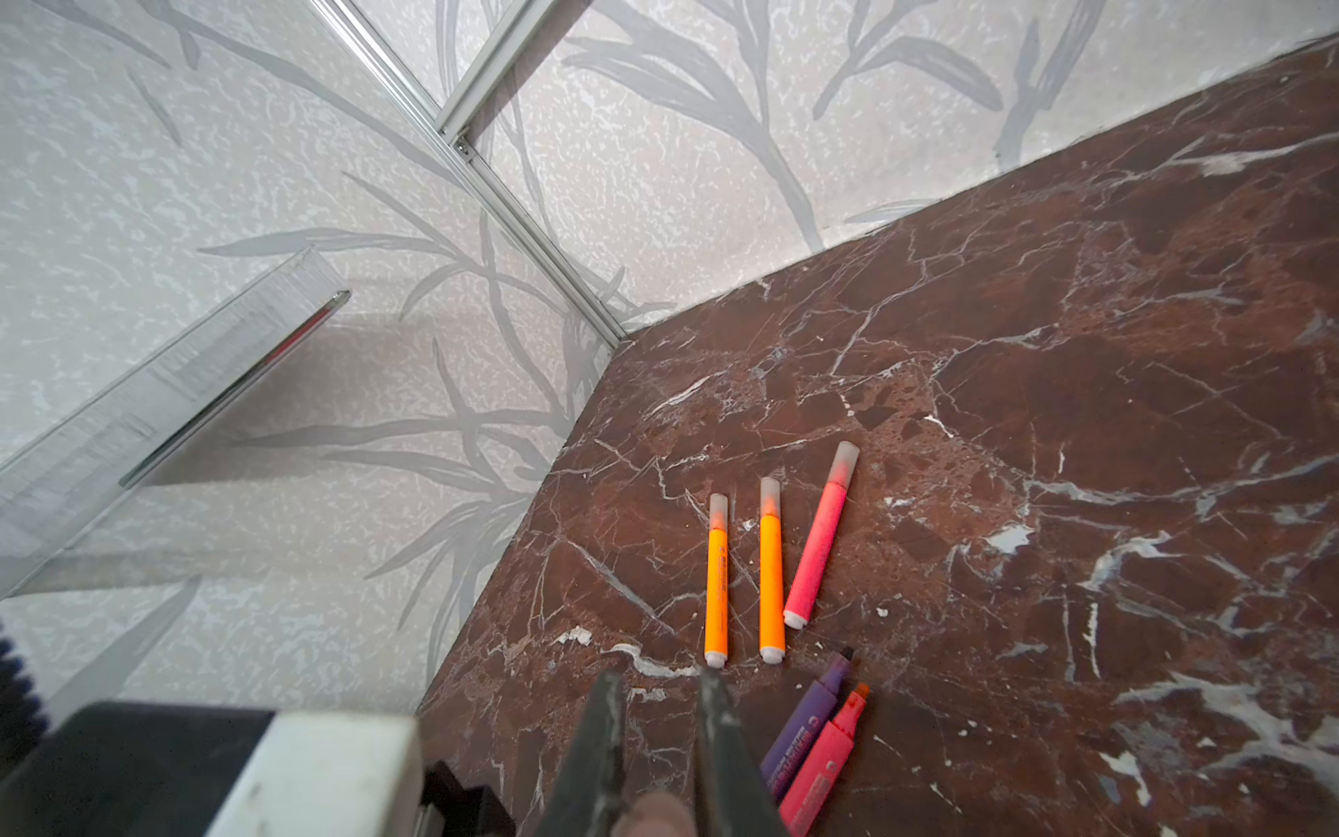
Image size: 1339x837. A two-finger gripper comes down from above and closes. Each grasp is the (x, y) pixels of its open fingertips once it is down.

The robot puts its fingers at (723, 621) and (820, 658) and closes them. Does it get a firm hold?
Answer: No

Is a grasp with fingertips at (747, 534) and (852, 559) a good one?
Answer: Yes

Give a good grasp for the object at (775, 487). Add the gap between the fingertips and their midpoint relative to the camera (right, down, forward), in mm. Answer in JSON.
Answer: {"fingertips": [[752, 539], [848, 552]], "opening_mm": 76, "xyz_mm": [104, 83, 339]}

